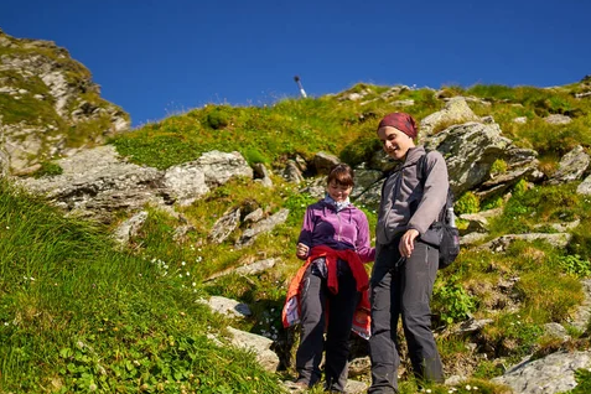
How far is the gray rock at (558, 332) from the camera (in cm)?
668.8
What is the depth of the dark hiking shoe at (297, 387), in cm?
578.1
